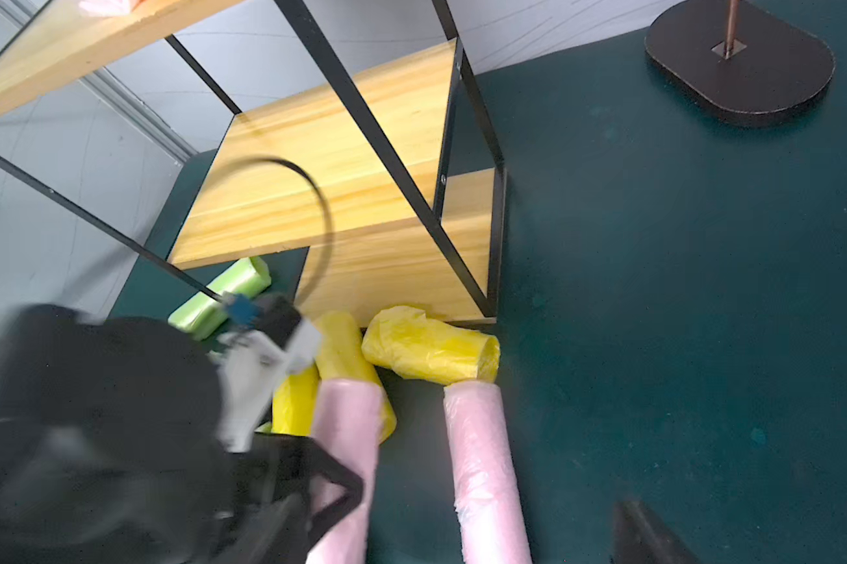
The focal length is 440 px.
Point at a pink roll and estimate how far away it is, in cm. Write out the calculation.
Pixel: (494, 546)
Opposite edges: (455, 488), (515, 477)
Apparent size = √((515 - 455)² + (488 - 477)²) = 61 px
Actual size ≈ 4.8 cm
Depth = focal length · actual size / apparent size = 440 · 4.8 / 61 = 34.6 cm
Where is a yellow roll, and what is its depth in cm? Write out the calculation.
Pixel: (425, 348)
Opposite edges: (367, 327), (496, 374)
Apparent size = √((496 - 367)² + (374 - 327)²) = 137 px
Actual size ≈ 13.8 cm
Depth = focal length · actual size / apparent size = 440 · 13.8 / 137 = 44.3 cm
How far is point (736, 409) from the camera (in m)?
0.339
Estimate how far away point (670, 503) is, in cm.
32.7
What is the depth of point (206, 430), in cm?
16.8
